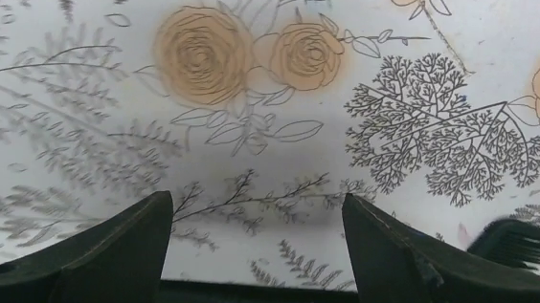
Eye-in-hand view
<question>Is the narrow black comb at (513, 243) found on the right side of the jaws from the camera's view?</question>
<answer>Yes</answer>
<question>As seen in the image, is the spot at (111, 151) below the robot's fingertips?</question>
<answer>No</answer>
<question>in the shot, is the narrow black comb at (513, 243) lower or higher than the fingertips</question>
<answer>Lower</answer>
